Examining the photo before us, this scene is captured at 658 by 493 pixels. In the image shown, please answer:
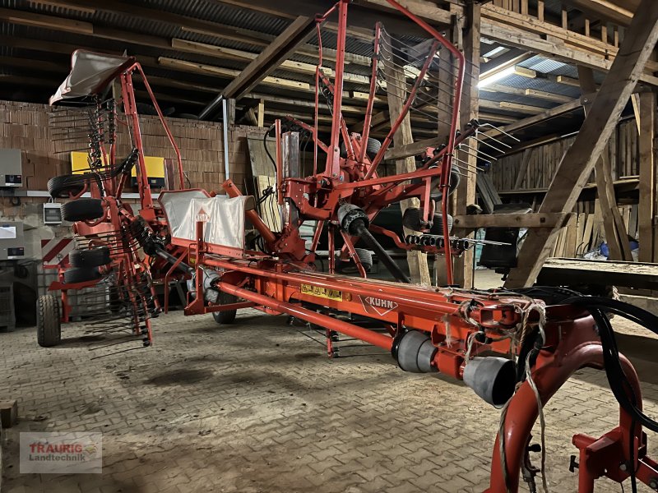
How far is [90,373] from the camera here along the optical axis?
3.78 m

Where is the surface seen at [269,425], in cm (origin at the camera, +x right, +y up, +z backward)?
(-37, -110, -273)

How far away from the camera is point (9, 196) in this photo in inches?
248

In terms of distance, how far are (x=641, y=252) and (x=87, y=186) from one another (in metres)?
7.01

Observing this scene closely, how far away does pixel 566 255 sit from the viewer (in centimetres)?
1080

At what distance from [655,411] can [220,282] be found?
10.3 ft

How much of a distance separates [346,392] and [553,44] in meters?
4.58

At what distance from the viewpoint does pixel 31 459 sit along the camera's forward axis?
2.36 meters

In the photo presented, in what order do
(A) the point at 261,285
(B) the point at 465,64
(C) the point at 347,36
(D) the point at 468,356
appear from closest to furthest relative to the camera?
(D) the point at 468,356 < (A) the point at 261,285 < (B) the point at 465,64 < (C) the point at 347,36

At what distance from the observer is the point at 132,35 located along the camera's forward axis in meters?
6.01

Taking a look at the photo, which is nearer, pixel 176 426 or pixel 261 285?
pixel 176 426

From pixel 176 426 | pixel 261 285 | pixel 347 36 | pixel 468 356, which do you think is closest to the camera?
pixel 468 356

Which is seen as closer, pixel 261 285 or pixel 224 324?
pixel 261 285

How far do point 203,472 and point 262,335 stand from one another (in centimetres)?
282

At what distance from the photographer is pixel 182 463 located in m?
2.30

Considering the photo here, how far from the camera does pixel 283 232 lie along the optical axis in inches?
147

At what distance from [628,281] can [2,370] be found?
5631 millimetres

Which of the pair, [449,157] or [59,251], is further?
[59,251]

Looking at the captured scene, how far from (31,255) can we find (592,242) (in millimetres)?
11564

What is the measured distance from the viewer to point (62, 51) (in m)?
6.18

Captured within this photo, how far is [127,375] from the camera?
3.71m

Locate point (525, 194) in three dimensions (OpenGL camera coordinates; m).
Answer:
(5.71, 1.52, -12.94)

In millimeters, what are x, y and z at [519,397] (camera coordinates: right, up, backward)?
(598, -474, -1396)
